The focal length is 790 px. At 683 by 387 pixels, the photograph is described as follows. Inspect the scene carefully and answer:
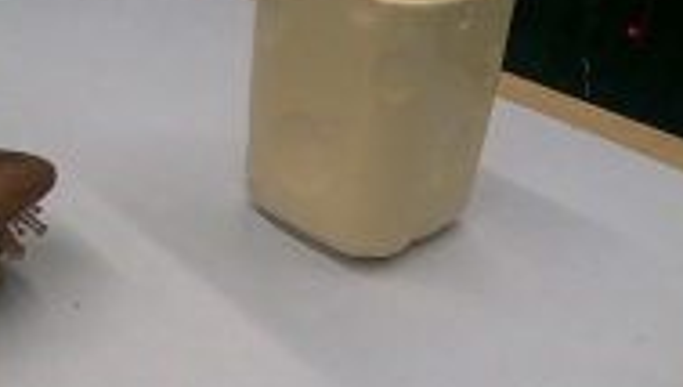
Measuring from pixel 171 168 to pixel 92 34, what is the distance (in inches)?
7.94

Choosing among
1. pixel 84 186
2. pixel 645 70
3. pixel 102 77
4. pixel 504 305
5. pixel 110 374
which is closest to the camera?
pixel 110 374

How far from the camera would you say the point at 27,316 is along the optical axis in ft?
0.871

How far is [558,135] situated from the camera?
46.9 centimetres

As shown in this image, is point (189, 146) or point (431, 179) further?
point (189, 146)

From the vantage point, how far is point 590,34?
1.989m

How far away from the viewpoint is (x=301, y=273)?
31.1cm

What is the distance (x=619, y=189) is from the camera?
1.354ft

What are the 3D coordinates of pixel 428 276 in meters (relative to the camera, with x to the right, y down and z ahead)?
(0.034, 0.034, 0.320)

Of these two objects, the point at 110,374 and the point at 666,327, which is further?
the point at 666,327

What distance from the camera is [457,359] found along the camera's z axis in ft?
0.904

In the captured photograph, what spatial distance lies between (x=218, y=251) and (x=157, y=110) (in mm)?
146

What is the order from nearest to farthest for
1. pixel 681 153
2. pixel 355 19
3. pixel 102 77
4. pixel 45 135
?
pixel 355 19
pixel 45 135
pixel 102 77
pixel 681 153

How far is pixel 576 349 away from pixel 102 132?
252mm

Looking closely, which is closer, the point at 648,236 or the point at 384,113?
the point at 384,113

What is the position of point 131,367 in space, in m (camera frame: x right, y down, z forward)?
(-0.069, 0.057, 0.251)

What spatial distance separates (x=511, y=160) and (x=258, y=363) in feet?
0.720

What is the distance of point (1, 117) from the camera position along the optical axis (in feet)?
1.313

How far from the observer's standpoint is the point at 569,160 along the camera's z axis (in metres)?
0.439

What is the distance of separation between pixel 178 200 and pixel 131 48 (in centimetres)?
20.4

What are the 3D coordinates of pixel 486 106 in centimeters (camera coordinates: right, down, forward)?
(5.7, -3.5, 32.2)

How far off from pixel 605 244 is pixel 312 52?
16.3cm

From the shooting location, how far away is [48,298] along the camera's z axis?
0.906 feet
